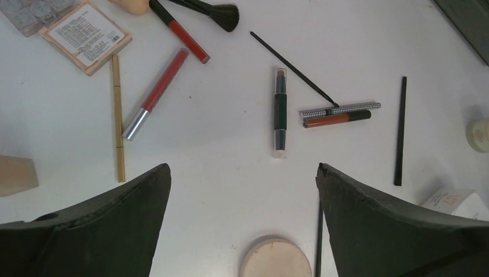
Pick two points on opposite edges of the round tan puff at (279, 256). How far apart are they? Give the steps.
Real span ≈ 7.6 cm
Opposite edges: (245, 256), (306, 256)
Apparent span = 306 − 245 = 61 px
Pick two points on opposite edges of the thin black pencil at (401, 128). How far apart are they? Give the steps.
Real span ≈ 17.4 cm
Opposite edges: (397, 185), (405, 76)
Apparent span = √((405 − 397)² + (185 − 76)²) = 109 px
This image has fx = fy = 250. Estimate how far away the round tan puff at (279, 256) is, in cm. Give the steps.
Distance = focal length × real span / apparent span = 250 × 7.6 / 61 = 31.1 cm
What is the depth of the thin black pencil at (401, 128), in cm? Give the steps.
Distance = focal length × real span / apparent span = 250 × 17.4 / 109 = 39.9 cm
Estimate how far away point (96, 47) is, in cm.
28.9
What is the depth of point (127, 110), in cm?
29.5
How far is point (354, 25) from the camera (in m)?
0.391
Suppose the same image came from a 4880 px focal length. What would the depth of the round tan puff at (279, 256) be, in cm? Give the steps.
Distance = focal length × real span / apparent span = 4880 × 7.6 / 61 = 608.0 cm
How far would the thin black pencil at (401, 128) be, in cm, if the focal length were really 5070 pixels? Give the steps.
Distance = focal length × real span / apparent span = 5070 × 17.4 / 109 = 809.3 cm
